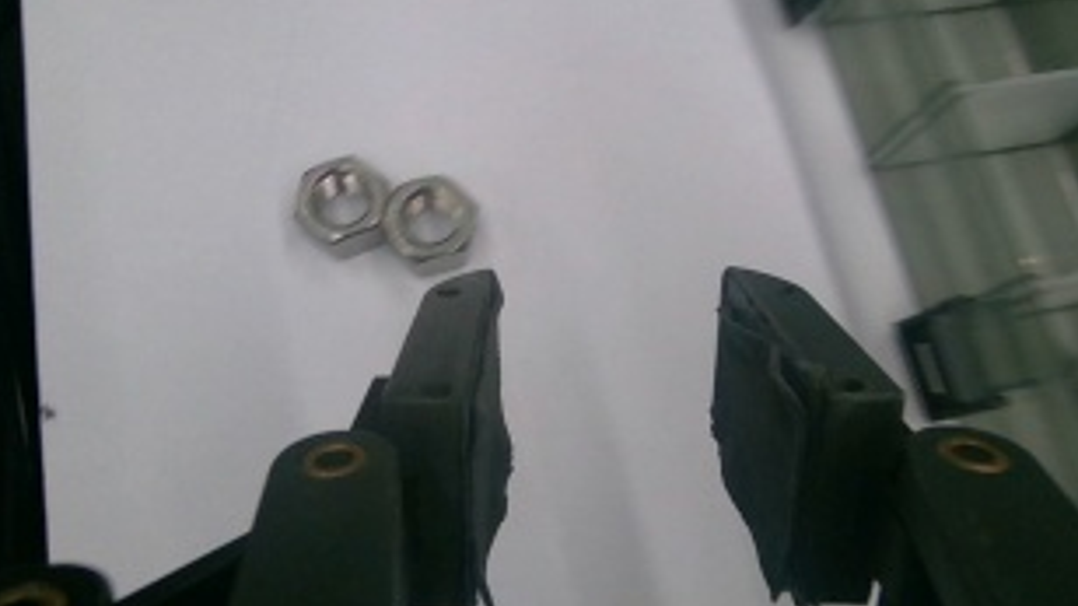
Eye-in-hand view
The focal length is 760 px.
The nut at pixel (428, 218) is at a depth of 19 cm.
